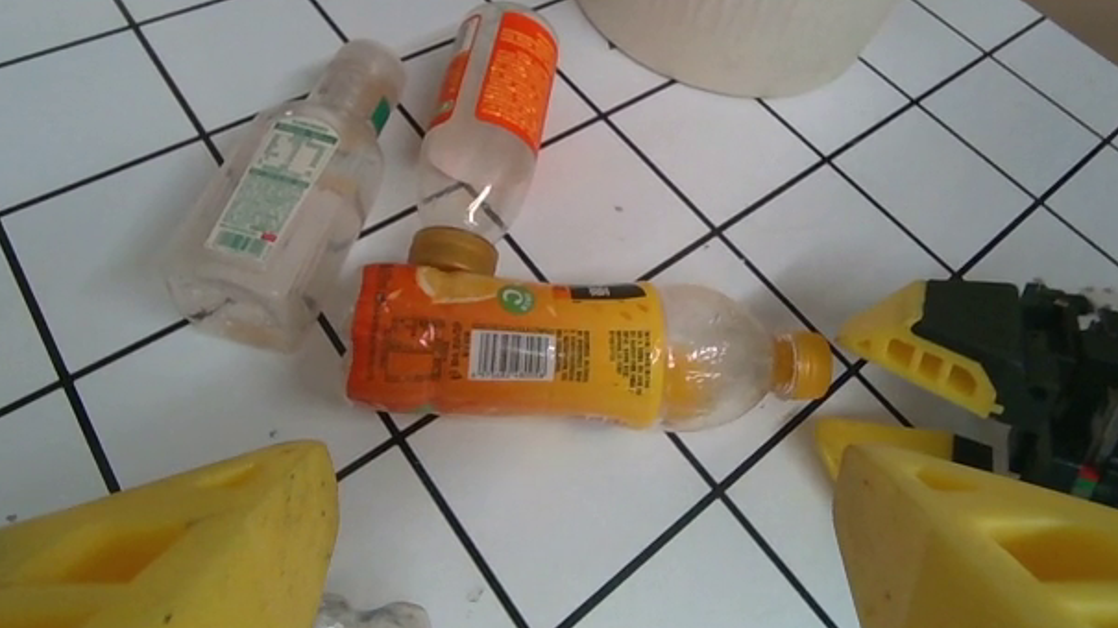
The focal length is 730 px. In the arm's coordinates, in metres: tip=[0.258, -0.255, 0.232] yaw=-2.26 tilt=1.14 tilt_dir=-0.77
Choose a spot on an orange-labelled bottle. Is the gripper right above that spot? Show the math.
Orange-labelled bottle: pixel (498, 98)
Spot straight below the gripper: below the picture
Gap right in the picture ≈ -0.015 m
Gap up in the picture ≈ 0.235 m
Picture right, in the arm's axes = (cos(yaw), sin(yaw)) = (cos(-2.26), sin(-2.26)) = (-0.636, -0.772)
Picture up, in the arm's axes = (-sin(yaw), cos(yaw)) = (0.772, -0.636)
Move = gap right × picture right + gap up × picture up = -0.015 × (-0.636, -0.772) + 0.235 × (0.772, -0.636) = (0.191, -0.138) m
Target = tip + move = (0.258, -0.255) + (0.191, -0.138) = (0.449, -0.393) m
Distance to move = √(0.191² + (-0.138)²) = 0.236 m
Lined up (within 0.02 m)? 0.236 ≥ 0.02, so no
